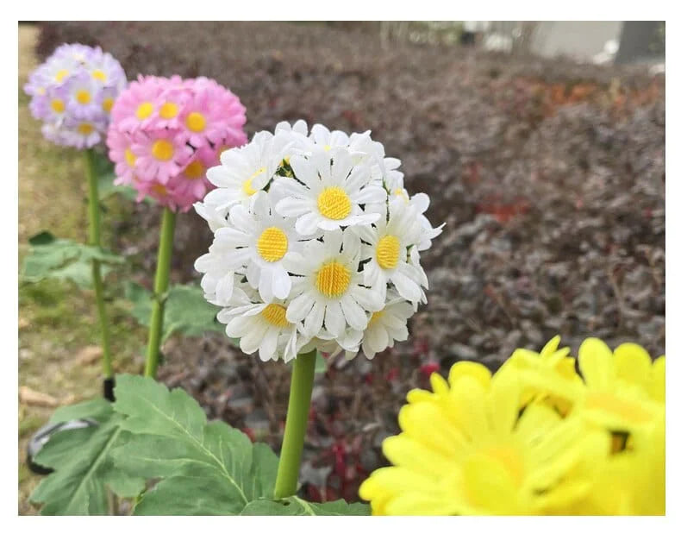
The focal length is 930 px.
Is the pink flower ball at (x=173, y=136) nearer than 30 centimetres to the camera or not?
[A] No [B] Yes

[A]

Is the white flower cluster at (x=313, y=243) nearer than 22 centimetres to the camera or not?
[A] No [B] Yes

[A]

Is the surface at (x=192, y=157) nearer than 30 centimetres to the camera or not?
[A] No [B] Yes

[A]

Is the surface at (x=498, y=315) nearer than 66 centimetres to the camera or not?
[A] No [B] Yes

[A]

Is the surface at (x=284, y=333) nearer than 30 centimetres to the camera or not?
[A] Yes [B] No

[B]

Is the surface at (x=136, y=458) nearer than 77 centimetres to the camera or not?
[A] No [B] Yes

[B]

